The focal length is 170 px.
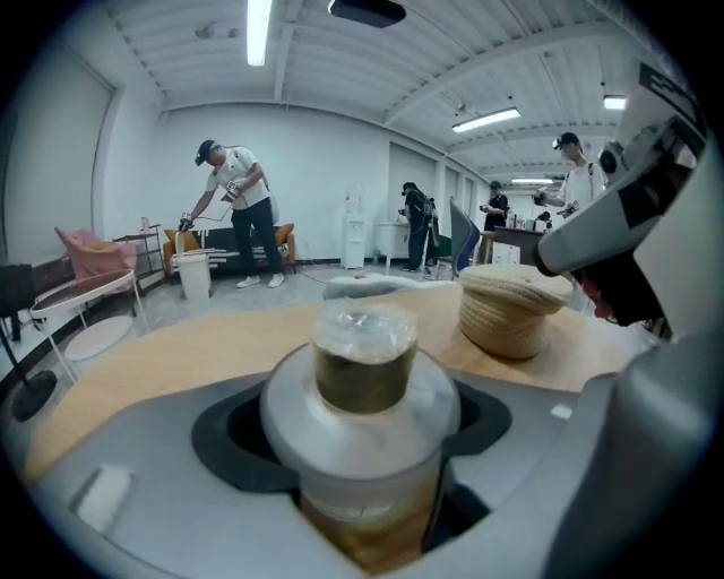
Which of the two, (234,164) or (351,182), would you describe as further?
(351,182)

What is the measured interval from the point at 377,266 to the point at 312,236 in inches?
49.77

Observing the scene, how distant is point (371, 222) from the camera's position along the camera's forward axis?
10.577 ft

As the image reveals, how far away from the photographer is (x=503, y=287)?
15.5 cm

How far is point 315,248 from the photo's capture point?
291.8cm

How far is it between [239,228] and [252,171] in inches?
24.06

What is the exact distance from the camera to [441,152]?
10.655ft

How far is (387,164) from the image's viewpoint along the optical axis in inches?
117.76

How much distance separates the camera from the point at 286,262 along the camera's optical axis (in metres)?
2.119

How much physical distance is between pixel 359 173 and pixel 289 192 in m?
1.330

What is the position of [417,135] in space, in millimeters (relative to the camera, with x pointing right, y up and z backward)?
(1247, 3273, -2832)

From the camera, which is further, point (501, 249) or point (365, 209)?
point (365, 209)

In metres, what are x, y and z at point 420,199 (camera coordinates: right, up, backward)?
(0.997, 1.453, -2.549)

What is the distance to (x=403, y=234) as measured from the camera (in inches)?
121.50

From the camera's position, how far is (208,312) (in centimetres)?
107.9

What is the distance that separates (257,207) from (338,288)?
1.376 m

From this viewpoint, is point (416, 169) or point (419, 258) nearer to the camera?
point (419, 258)

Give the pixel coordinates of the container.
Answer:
(364, 396)
